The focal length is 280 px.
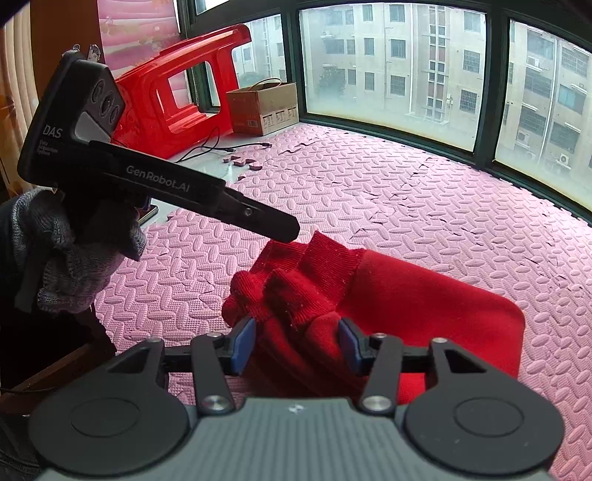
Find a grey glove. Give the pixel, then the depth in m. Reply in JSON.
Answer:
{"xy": [74, 255], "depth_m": 0.134}

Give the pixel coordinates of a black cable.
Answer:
(222, 148)

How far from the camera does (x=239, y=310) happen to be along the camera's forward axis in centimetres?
19.6

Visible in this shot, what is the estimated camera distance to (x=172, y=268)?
0.332 meters

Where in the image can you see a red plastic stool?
[178, 96]

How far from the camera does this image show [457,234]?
1.146 feet

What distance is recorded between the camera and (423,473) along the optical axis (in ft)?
0.107

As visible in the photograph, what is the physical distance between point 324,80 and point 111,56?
0.873 m

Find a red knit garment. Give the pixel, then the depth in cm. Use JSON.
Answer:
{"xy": [426, 307], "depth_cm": 18.1}

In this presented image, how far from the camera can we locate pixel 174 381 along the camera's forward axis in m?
0.214

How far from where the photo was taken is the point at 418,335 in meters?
0.175

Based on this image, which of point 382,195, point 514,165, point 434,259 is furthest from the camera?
point 514,165

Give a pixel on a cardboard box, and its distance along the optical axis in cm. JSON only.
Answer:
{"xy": [265, 107], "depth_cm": 71.1}

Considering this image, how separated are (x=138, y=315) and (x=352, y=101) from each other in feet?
2.561

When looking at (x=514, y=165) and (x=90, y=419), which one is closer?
(x=90, y=419)

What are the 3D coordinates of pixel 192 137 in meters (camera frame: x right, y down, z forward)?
(-0.310, -0.357, 0.732)

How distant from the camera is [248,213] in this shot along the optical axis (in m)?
0.156

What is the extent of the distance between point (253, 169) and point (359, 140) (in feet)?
0.927

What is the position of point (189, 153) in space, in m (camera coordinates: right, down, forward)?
(-0.302, -0.292, 0.706)

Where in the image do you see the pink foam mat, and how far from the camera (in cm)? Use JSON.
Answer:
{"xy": [370, 192], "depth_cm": 44.4}

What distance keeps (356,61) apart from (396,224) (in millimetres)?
570

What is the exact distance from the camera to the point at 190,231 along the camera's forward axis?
39.4cm

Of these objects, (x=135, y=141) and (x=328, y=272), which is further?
(x=135, y=141)
